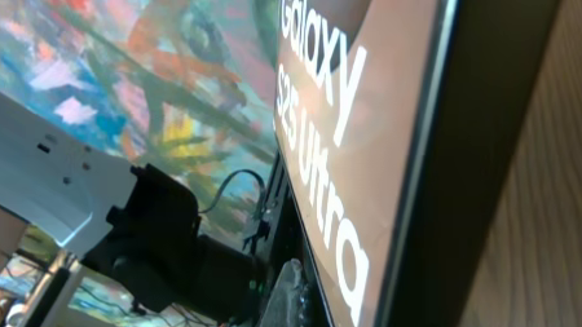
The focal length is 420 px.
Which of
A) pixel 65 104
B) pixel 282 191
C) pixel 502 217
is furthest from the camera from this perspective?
pixel 65 104

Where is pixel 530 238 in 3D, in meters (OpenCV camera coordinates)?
(0.133, 0.041, 0.227)

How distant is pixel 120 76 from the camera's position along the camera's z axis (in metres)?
1.083

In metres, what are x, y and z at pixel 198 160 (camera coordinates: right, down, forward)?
(-0.282, -0.010, 1.305)

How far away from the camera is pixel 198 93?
1066 mm

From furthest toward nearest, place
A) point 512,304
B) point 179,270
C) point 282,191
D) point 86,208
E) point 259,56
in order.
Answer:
point 259,56 > point 282,191 > point 179,270 > point 86,208 > point 512,304

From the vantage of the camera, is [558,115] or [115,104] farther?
[115,104]

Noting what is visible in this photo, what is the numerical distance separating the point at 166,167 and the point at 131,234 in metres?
1.083

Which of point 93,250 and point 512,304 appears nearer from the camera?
point 512,304

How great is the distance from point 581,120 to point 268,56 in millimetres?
748

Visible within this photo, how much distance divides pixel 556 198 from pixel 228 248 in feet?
0.858

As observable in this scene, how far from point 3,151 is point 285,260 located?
240mm

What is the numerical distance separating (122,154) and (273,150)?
1.717 feet

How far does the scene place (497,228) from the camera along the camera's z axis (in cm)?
24.8

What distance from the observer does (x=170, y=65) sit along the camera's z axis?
1009 mm

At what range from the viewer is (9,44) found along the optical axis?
3.561 feet

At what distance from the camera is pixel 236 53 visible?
3.060ft

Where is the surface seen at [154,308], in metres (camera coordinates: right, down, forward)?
(-0.108, 0.114, 0.344)

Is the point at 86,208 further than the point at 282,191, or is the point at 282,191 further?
the point at 282,191

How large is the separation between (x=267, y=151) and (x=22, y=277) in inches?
79.83

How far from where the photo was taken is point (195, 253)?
0.357 metres

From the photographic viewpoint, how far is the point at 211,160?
4.234 ft

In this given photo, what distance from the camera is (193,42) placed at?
0.937 m
